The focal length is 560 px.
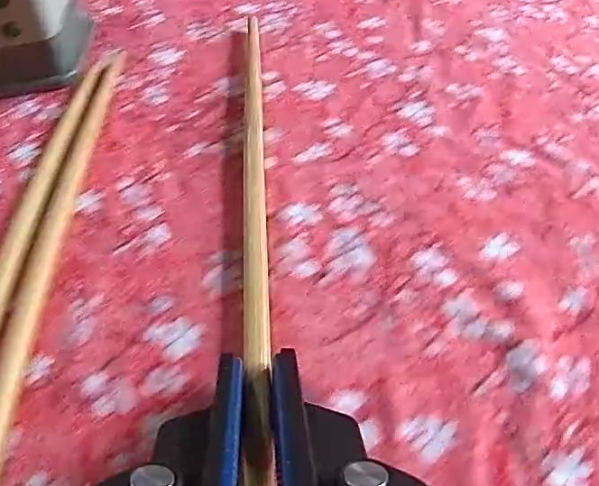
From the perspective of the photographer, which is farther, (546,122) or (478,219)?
(546,122)

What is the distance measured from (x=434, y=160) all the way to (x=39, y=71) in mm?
161

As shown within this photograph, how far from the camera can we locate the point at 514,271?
14.9 cm

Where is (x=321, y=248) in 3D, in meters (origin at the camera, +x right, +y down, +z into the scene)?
(0.006, 0.001, 0.156)

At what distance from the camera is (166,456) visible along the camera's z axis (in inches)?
3.35

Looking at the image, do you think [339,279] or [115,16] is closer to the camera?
[339,279]

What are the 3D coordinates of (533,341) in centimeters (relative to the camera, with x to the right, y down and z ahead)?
(6.1, 2.6, 13.4)

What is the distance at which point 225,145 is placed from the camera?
0.185 meters

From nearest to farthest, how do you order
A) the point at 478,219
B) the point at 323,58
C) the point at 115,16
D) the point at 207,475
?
the point at 207,475
the point at 478,219
the point at 323,58
the point at 115,16

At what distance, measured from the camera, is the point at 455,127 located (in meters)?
0.188

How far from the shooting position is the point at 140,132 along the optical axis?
0.190 meters

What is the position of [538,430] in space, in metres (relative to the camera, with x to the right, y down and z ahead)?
(0.058, 0.045, 0.120)

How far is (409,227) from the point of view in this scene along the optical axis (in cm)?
16.0

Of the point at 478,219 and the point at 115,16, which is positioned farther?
the point at 115,16

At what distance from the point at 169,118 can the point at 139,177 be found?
0.102 feet

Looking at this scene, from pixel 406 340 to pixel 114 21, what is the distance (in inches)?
8.13

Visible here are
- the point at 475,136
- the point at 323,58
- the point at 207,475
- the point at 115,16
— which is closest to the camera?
the point at 207,475

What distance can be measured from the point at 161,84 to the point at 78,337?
11.3 centimetres

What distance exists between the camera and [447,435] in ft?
0.396

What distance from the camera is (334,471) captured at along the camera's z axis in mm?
79

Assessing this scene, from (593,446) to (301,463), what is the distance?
8.3 centimetres

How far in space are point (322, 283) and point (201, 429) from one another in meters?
0.065

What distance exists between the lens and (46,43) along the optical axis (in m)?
0.198
